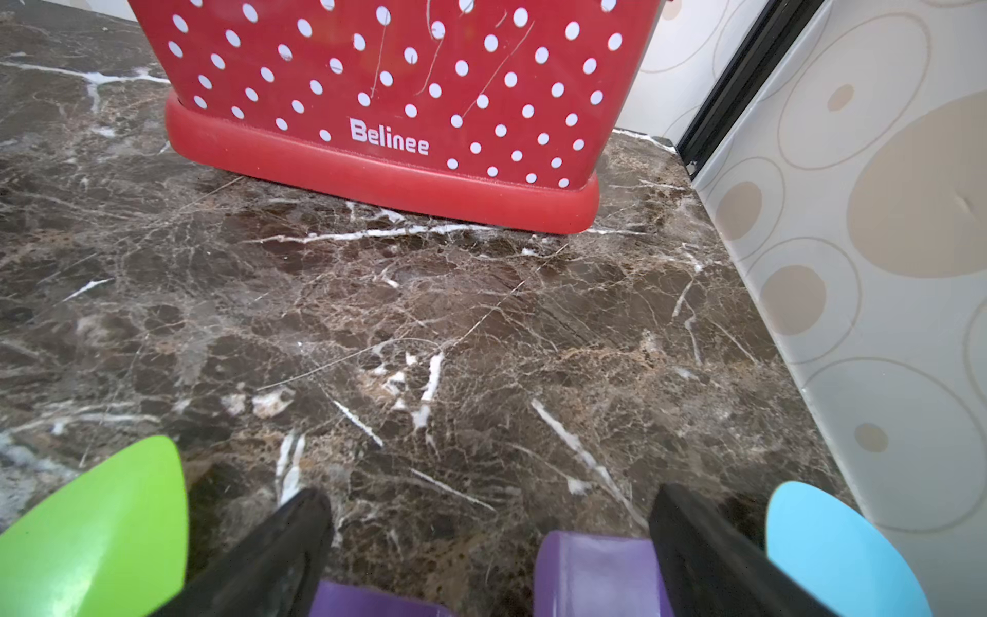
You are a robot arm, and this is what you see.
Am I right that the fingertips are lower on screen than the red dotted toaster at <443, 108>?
yes
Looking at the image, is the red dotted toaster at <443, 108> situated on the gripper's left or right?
left
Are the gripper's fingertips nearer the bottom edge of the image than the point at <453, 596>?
no
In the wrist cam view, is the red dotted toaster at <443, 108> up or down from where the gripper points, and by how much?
up 9.4 cm
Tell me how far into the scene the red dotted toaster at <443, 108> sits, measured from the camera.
about 18.0 cm
